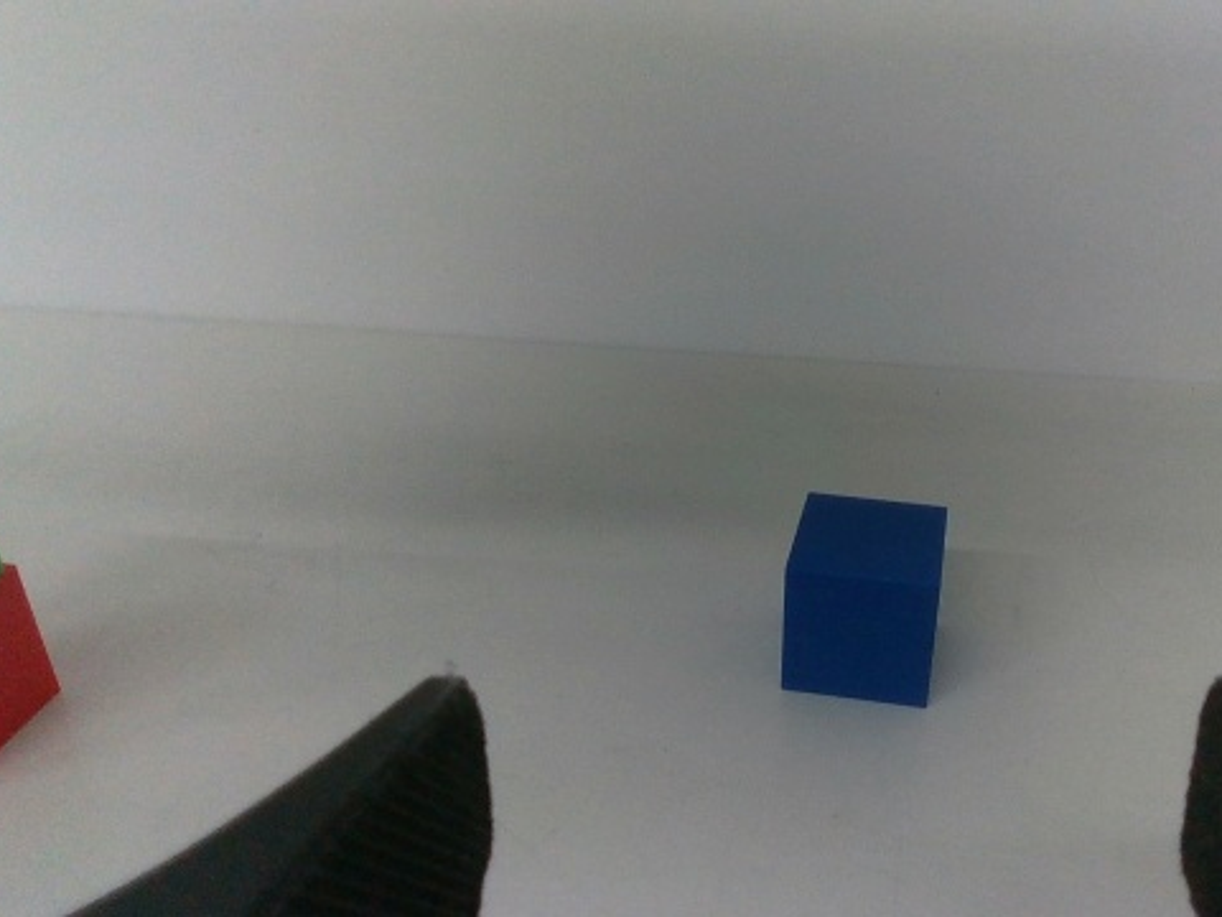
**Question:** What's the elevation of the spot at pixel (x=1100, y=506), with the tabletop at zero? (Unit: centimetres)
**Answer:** about 0.0cm

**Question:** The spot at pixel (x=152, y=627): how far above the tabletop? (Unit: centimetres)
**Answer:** about 0.0cm

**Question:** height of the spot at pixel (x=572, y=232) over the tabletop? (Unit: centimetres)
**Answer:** about 6.6cm

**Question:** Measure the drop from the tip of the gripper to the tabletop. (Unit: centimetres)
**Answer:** about 16.7cm

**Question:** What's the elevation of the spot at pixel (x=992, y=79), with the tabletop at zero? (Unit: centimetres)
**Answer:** about 15.4cm

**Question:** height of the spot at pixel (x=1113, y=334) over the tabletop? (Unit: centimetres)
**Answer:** about 2.7cm

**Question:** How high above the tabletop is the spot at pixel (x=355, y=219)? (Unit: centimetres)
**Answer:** about 6.6cm

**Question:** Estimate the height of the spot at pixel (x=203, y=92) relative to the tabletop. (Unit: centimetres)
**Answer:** about 12.9cm

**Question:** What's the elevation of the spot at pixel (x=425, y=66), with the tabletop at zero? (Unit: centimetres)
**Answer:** about 14.8cm

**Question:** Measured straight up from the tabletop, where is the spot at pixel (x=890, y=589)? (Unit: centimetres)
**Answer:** about 4.9cm

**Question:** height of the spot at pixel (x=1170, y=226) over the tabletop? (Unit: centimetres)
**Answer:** about 8.7cm

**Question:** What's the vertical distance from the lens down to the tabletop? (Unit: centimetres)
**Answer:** about 25.1cm

